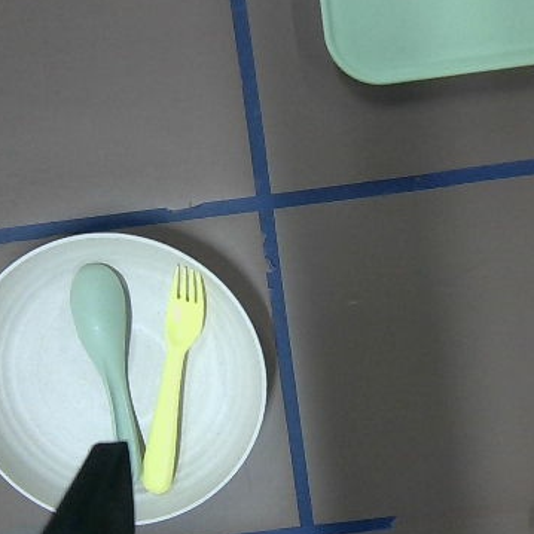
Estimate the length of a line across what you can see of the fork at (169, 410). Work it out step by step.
True size: about 15.4 cm
Endpoints: (156, 493), (193, 270)
Size in the image = sqrt((193 - 156)^2 + (493 - 270)^2) = 226 px
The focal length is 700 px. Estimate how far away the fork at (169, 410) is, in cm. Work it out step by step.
Depth = focal length * true size / size in the image = 700 * 15.4 / 226 = 47.7 cm
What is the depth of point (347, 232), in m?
0.453
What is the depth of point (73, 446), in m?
0.481
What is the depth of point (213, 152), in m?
0.442
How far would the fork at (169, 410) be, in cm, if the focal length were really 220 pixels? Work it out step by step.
Depth = focal length * true size / size in the image = 220 * 15.4 / 226 = 15.0 cm
